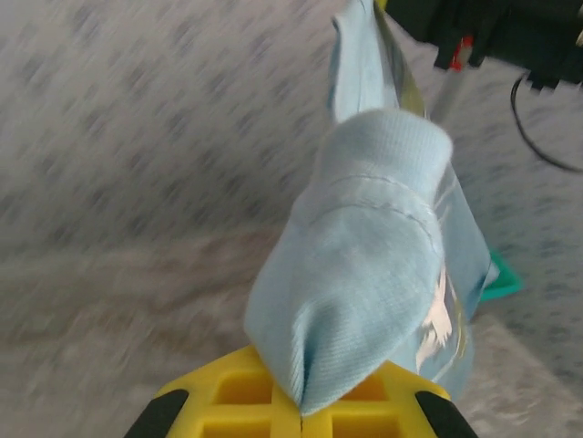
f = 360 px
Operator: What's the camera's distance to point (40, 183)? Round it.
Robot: It's about 0.51 metres away.
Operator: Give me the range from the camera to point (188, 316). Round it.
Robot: The depth is 0.56 metres.
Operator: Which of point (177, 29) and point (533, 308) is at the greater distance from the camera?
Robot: Probably point (533, 308).
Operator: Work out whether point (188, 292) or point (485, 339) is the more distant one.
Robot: Point (485, 339) sits farther back.
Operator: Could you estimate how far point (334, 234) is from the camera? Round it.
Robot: It's 0.07 metres away.
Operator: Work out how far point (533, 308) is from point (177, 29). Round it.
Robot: That's roughly 0.83 metres.
